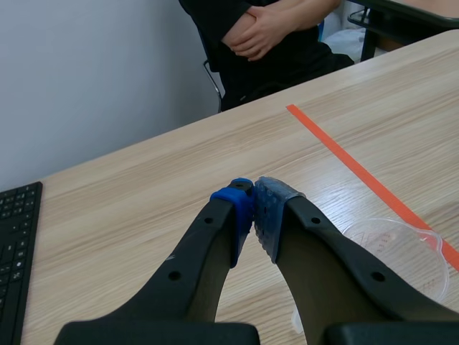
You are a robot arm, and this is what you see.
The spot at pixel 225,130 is 0.0 centimeters above the tabletop.
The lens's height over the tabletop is 34.4 centimeters.
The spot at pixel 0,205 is 1.8 centimeters above the tabletop.
